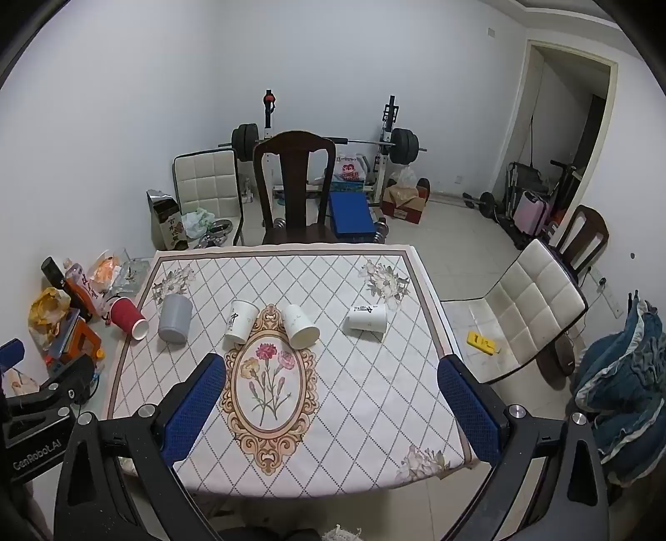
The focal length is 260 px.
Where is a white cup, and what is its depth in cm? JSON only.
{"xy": [301, 333], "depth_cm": 53.9}
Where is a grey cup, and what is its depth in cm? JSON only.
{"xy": [177, 307], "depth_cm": 53.6}
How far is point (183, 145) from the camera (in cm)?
128.3
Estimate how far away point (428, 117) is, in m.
1.963
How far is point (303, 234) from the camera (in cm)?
141.6
